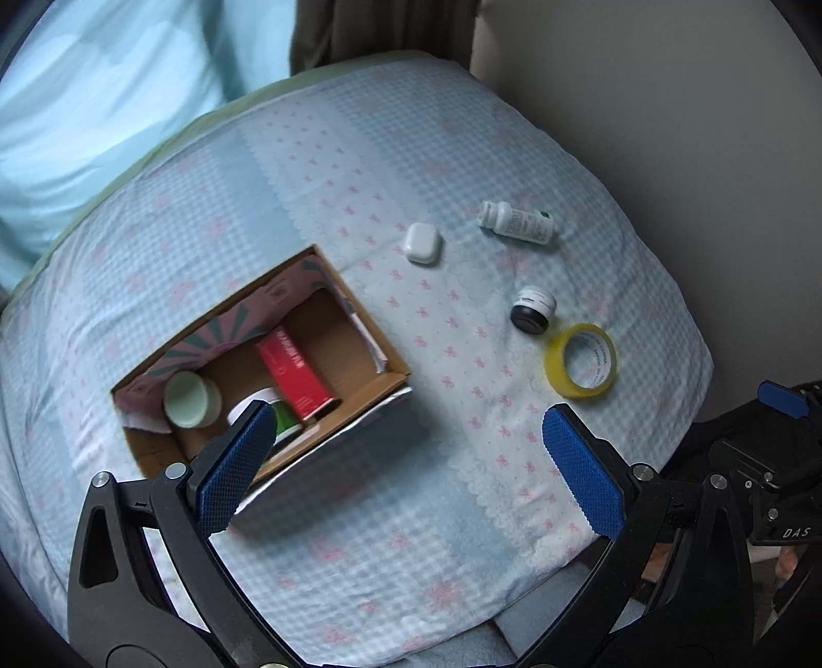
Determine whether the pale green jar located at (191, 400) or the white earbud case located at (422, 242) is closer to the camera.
pale green jar

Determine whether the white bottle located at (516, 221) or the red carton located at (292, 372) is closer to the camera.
red carton

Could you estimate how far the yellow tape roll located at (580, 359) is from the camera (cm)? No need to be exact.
40

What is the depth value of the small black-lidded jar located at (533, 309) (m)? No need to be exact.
0.37

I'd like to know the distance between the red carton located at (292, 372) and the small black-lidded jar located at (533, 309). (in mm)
293

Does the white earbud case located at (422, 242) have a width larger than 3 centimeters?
Yes

